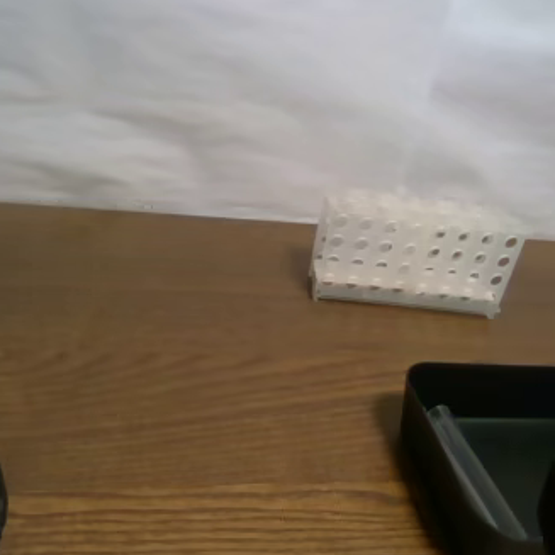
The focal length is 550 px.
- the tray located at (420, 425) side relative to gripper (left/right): right
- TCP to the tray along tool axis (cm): 19.5
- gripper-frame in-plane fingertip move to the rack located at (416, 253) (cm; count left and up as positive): -10.7, -11.9
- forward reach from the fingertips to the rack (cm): 38.8
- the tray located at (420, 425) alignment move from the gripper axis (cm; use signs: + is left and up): -7.9, -14.9
